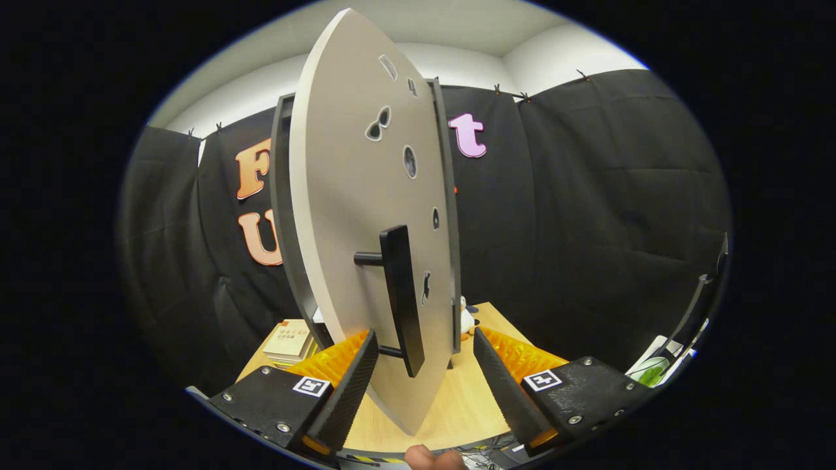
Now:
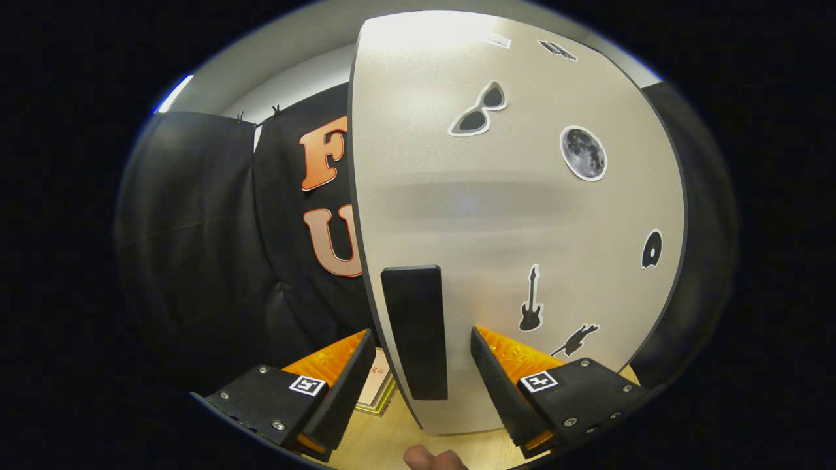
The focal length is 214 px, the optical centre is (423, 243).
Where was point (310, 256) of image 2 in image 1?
[244, 252]
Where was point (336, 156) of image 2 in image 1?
[263, 172]
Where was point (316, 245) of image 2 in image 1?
[249, 242]
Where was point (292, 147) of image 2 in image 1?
[230, 162]
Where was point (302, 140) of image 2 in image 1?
[237, 156]
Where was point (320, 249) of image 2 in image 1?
[252, 246]
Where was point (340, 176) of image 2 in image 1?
[266, 187]
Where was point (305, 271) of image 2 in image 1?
[241, 266]
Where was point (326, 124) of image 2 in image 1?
[256, 144]
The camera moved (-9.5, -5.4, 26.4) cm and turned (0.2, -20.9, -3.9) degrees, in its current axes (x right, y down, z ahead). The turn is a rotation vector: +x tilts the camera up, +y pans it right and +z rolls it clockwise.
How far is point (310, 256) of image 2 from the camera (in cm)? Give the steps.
Same point in image 1: (244, 252)
Lens distortion: too large to triangulate
Estimated depth ≈ 74.8 cm
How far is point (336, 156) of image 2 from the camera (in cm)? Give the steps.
Same point in image 1: (263, 172)
Lens distortion: too large to triangulate
Estimated depth ≈ 64.9 cm
